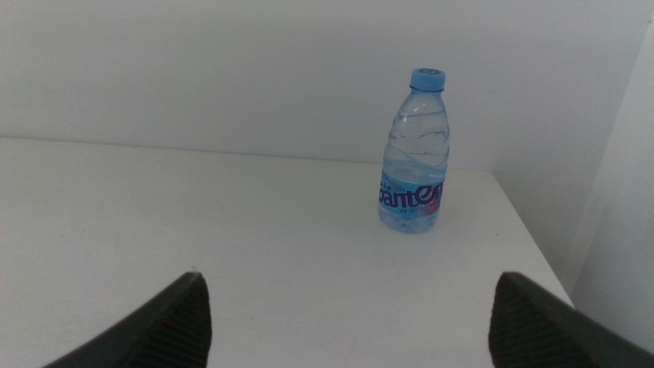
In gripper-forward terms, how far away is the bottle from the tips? approx. 33 centimeters
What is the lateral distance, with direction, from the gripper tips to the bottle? right by 8 centimeters
